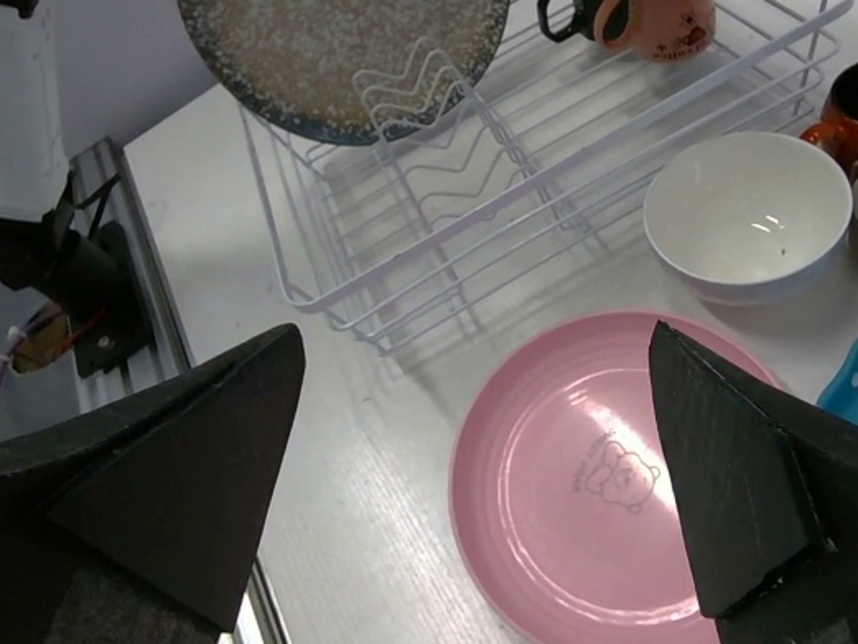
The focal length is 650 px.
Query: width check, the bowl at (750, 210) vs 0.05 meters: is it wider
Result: Yes.
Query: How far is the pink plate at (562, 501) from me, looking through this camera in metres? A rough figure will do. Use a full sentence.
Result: From where the picture was taken, the pink plate at (562, 501) is about 0.37 meters away.
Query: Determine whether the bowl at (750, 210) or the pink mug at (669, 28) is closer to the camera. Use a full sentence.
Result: Depth-wise, of the bowl at (750, 210) and the pink mug at (669, 28), the nearer is the bowl.
